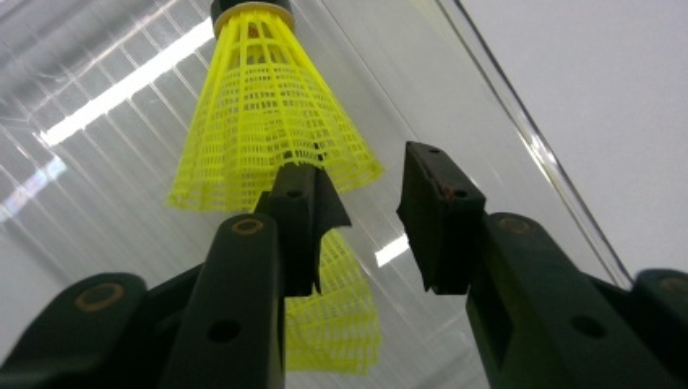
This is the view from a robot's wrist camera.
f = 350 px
Looking from the camera, how much further away is the spot at (109,198) than the spot at (281,252) (m)?
0.060 metres
Does the spot at (213,21) or the spot at (393,235) sit farther from the camera?
the spot at (393,235)
What distance is the spot at (93,218) from the camera at (m)?
0.138 metres
Estimate the camera's range to the spot at (476,214). (Unit: m)
0.081 metres
Find the depth of the spot at (325,127). (Unit: m)
0.103 metres
The spot at (93,218) and the spot at (476,214): distance (m)?
0.141 metres
